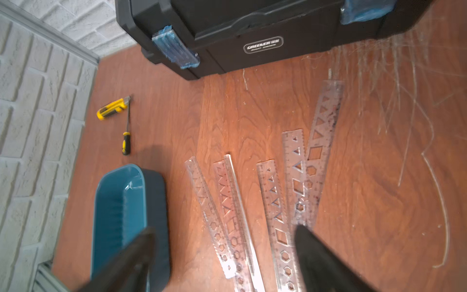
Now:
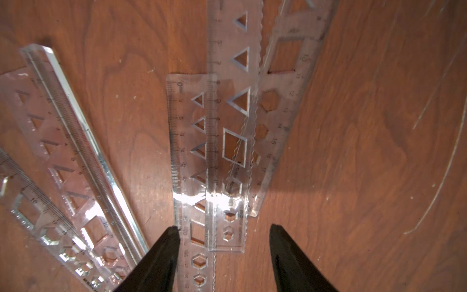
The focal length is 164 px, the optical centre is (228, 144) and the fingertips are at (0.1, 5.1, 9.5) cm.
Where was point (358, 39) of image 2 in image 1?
[346, 145]
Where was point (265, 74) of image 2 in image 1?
[307, 159]
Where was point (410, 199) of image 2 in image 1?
[422, 234]
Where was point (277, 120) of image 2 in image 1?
[315, 179]
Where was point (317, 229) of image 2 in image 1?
[352, 248]
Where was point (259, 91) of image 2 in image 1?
[305, 165]
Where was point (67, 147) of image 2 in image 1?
[229, 197]
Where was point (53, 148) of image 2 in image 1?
[225, 198]
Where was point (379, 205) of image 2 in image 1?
[396, 235]
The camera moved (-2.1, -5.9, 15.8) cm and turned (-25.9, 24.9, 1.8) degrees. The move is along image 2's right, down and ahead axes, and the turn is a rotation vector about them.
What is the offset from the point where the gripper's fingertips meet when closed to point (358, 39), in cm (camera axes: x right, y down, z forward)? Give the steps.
Match in image 1: (346, 145)
Lens distortion: small
Without the rotation = (346, 145) rotated by (25.9, -24.9, -1.8) degrees = (264, 69)
Parallax in x = 264 - 358 = -94 px
Pixels from centre = 264 - 228 = 36 px
Depth = (focal length * move right - pixels from centre * move ahead) / parallax = (164 * (-2.1) - 36 * 15.8) / (-94) = (-344.4 - 568.8) / (-94) = -913.2 / (-94) = 9.7 cm
Right of the camera ~ 7.8 cm
Down from the camera ~ -5.8 cm
From the fingertips = (right, down, depth) - fingertips = (7.8, -5.8, 9.7) - (0.1, 5.1, 9.5) = (7.7, -10.9, 0.2) cm
Between the fingers? no
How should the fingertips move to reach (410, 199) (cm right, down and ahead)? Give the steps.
Match in image 1: (422, 234)
Lens distortion: small
Without the rotation = (422, 234) rotated by (25.9, -24.9, -1.8) degrees = (295, 137)
Parallax in x = 295 - 410 = -115 px
Pixels from centre = 295 - 228 = 67 px
Depth = (focal length * move right - pixels from centre * move ahead) / parallax = (164 * (-2.1) - 67 * 15.8) / (-115) = (-344.4 - 1058.6) / (-115) = -1403 / (-115) = 12.2 cm
Right of the camera ~ 13.6 cm
Down from the camera ~ 3.8 cm
From the fingertips = (right, down, depth) - fingertips = (13.6, 3.8, 12.2) - (0.1, 5.1, 9.5) = (13.5, -1.3, 2.7) cm
Between the fingers? no
